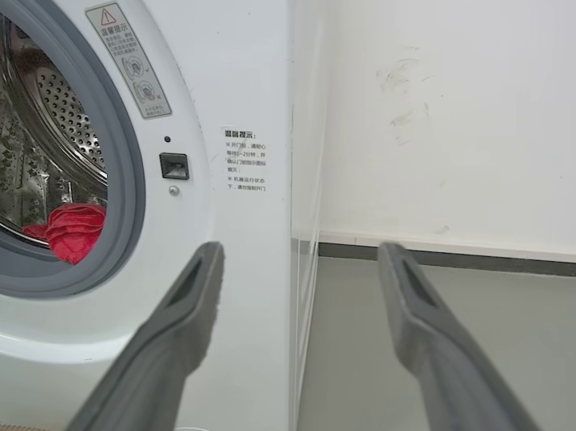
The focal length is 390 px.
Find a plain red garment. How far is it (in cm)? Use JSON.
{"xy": [70, 232], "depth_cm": 47.1}
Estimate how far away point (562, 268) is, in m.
0.95
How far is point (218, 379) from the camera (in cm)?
42.8
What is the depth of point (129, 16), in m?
0.27
